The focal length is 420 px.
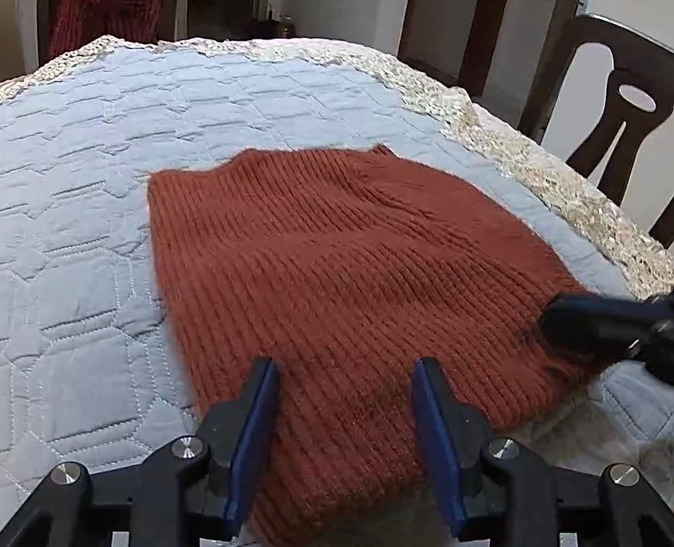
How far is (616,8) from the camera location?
97.2 cm

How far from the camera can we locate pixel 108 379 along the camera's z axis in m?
0.157

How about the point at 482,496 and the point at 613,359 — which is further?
the point at 613,359

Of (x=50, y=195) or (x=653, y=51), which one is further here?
(x=653, y=51)

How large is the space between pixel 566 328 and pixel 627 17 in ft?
4.847

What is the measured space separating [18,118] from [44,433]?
36.4 cm

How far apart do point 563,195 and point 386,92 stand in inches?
8.72

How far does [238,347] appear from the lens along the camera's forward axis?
135mm

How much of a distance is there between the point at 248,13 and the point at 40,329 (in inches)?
151.72

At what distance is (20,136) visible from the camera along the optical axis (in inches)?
11.71

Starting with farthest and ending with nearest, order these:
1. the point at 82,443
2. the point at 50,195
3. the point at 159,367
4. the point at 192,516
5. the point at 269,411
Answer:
1. the point at 50,195
2. the point at 159,367
3. the point at 82,443
4. the point at 269,411
5. the point at 192,516

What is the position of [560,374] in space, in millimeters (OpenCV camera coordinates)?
(84, 39, 140)

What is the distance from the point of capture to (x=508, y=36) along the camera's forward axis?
2.500 m

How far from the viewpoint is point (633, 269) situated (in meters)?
0.263

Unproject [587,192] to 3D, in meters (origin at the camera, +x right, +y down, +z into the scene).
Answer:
(0.243, -0.077, 0.351)

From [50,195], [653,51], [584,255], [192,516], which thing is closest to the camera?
[192,516]

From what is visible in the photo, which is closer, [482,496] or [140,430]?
[482,496]

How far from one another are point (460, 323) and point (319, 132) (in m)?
0.243

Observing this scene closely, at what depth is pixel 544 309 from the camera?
15.4 centimetres

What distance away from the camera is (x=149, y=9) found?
80.4 cm

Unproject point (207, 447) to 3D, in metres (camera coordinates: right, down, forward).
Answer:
(-0.026, 0.036, 0.078)

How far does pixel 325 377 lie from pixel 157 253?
0.336 ft

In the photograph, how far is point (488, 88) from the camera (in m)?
2.835
